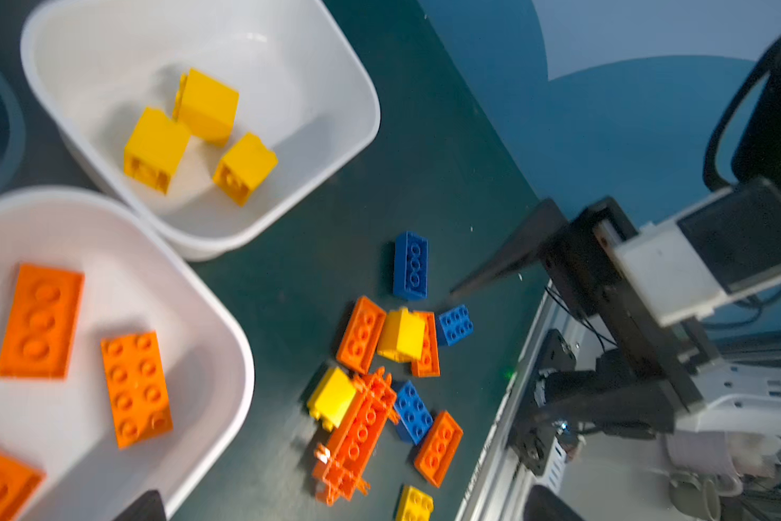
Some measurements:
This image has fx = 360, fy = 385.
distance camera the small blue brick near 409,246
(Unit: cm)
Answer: approximately 38 cm
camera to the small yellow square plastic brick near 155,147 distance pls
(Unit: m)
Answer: approximately 0.24 m
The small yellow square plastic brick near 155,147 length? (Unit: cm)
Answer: approximately 5 cm
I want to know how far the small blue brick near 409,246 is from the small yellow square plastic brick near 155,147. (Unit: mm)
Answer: approximately 249 mm
